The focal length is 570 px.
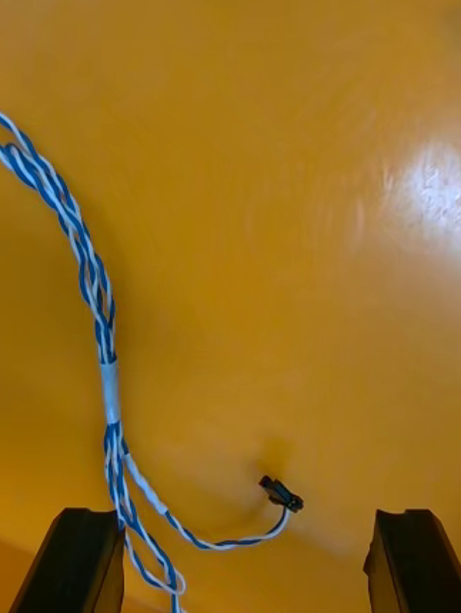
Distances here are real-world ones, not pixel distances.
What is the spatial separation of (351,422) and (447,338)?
0.129 feet

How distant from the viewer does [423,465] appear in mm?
186

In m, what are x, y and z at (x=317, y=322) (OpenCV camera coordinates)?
(0.026, 0.005, 0.166)

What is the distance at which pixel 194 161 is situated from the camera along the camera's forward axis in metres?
0.15

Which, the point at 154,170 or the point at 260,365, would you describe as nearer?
the point at 154,170

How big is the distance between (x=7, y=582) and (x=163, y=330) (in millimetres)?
91

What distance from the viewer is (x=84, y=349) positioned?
16.4 centimetres

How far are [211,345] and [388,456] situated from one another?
0.07 m

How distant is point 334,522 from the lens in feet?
0.63

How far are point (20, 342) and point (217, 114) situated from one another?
0.275ft

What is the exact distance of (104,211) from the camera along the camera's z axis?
151 mm

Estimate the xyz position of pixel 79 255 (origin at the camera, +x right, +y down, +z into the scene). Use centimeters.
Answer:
(-4.1, -1.4, 15.3)

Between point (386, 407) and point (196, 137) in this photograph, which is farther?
point (386, 407)

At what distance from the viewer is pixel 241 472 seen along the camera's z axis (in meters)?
0.18

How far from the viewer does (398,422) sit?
18.0 centimetres

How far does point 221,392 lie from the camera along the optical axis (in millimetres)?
172

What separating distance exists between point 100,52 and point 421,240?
101 millimetres

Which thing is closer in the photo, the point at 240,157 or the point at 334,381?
the point at 240,157

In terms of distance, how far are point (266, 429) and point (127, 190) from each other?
0.08 meters

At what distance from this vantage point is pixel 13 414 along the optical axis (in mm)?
169

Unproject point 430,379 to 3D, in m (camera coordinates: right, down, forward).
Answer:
(0.062, 0.023, 0.175)
